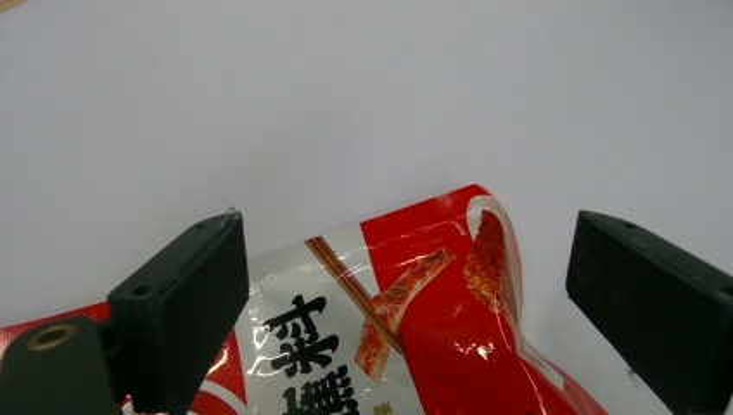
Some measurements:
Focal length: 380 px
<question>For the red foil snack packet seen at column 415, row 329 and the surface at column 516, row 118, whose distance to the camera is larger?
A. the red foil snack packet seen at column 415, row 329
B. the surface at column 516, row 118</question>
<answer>B. the surface at column 516, row 118</answer>
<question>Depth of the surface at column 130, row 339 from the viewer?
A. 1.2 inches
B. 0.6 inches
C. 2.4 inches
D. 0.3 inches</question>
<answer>C. 2.4 inches</answer>
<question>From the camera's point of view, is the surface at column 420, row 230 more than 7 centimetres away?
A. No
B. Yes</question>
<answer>B. Yes</answer>
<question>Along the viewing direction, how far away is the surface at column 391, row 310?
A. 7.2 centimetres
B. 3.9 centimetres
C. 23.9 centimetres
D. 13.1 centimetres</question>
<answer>D. 13.1 centimetres</answer>
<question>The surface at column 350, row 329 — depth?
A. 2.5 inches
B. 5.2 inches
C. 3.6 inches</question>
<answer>B. 5.2 inches</answer>
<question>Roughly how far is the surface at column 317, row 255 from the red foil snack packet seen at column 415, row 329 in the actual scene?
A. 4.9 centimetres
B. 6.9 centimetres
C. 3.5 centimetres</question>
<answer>A. 4.9 centimetres</answer>
